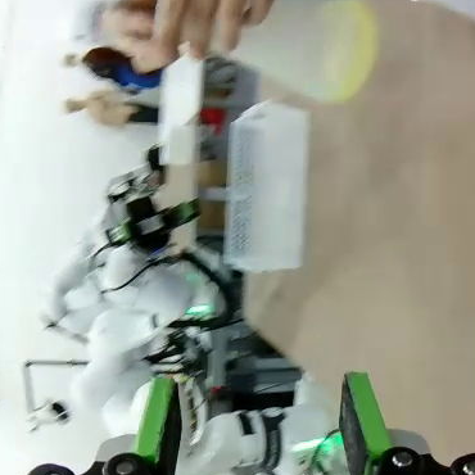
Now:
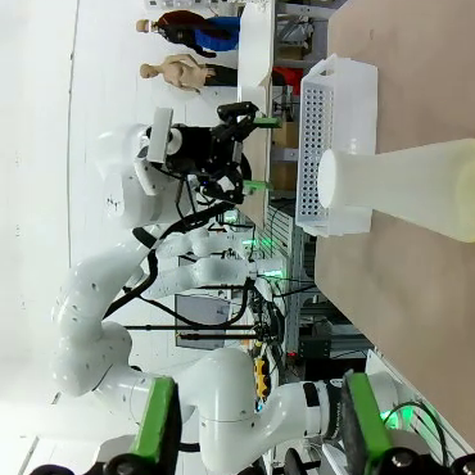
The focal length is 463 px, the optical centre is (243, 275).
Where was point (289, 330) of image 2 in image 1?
[214, 365]
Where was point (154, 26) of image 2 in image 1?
[80, 61]
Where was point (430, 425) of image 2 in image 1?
hidden
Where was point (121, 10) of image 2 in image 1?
[48, 46]
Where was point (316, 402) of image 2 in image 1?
[251, 431]
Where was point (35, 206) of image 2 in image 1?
out of view
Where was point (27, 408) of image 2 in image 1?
out of view
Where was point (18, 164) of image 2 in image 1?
out of view
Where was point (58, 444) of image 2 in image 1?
out of view
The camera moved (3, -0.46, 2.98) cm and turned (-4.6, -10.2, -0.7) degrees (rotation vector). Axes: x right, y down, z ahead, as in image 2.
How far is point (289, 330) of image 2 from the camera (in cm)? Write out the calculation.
Match in image 1: (214, 365)
Lens distortion: small
Corrected for the turn = (214, 365) rotated by (4.6, 10.2, 0.7) degrees = (296, 327)
Parallax in x = 296 - 289 = 7 px, too small to triangulate
Depth by eye ≈ 202.1 cm
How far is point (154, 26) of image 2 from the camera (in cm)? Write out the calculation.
Match in image 1: (80, 61)
Lens distortion: too large to triangulate
Depth by eye ≈ 372.0 cm
